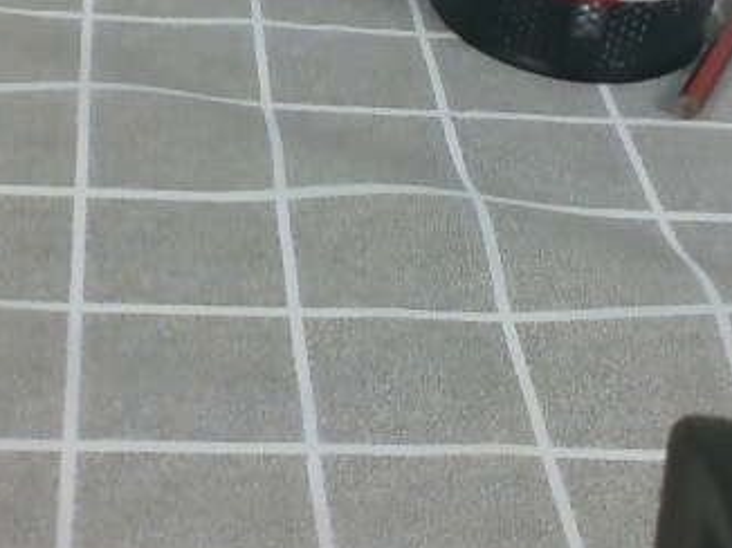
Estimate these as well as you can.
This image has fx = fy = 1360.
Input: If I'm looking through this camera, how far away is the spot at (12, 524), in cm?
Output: Roughly 24.9 cm from the viewpoint.
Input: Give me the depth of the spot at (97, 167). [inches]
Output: Roughly 12.9 in from the viewpoint.
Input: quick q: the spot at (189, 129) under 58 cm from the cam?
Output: Yes
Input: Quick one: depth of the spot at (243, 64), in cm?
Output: About 36.7 cm.
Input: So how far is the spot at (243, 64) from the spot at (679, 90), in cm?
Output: 11.9 cm
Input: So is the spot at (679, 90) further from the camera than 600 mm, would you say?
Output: No
